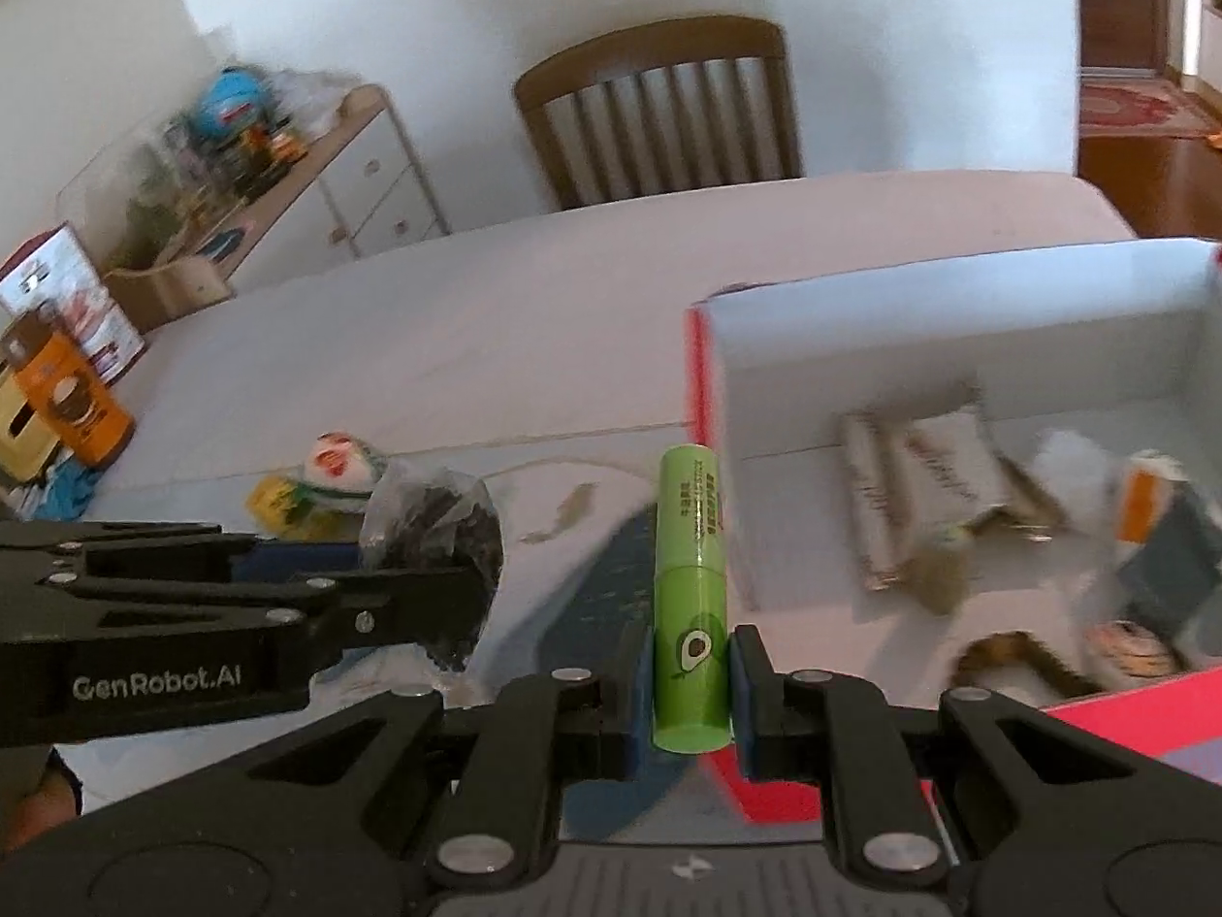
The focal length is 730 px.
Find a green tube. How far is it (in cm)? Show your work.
Position in the image: (688, 566)
Edges: (654, 599), (725, 599)
Apparent size = 725 - 654 = 71 px
Actual size ≈ 1.5 cm
Depth = focal length · actual size / apparent size = 730 · 1.5 / 71 = 15.4 cm
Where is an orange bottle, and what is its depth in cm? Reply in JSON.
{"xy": [68, 386], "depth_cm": 53.9}
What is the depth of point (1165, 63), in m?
2.15
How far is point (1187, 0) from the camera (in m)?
1.83
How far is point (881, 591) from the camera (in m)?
0.33
